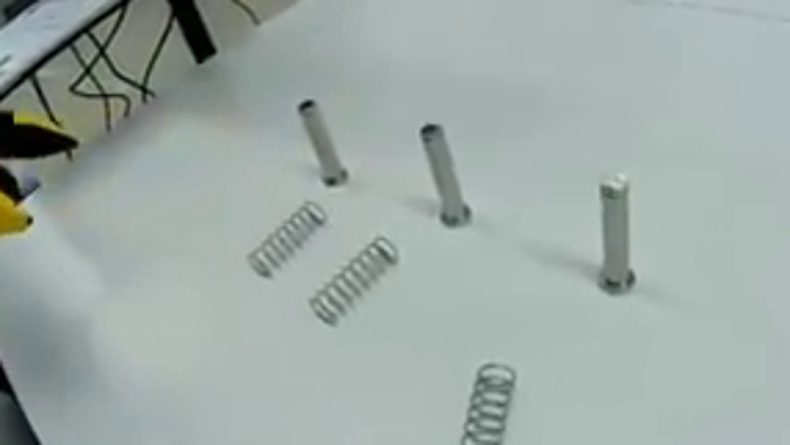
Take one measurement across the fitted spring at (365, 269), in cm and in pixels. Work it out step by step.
Real span ≈ 5.6 cm
Edge pixels: (319, 316), (391, 244)
Span in pixels = √((391 − 319)² + (316 − 244)²) = 102 px
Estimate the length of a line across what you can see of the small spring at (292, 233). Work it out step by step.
Real span ≈ 5.6 cm
Edge pixels: (256, 270), (319, 208)
Span in pixels = √((319 − 256)² + (270 − 208)²) = 88 px
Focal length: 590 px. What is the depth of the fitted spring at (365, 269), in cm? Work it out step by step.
Depth = focal length × real span ÷ span in pixels = 590 × 5.6 ÷ 102 = 32.4 cm
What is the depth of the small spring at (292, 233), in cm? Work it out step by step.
Depth = focal length × real span ÷ span in pixels = 590 × 5.6 ÷ 88 = 37.5 cm
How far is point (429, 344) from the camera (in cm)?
26.2
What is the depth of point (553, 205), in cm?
30.7
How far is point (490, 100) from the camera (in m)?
0.412
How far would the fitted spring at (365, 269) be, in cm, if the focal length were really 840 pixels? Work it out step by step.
Depth = focal length × real span ÷ span in pixels = 840 × 5.6 ÷ 102 = 46.1 cm
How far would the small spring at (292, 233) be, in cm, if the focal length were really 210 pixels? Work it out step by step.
Depth = focal length × real span ÷ span in pixels = 210 × 5.6 ÷ 88 = 13.4 cm
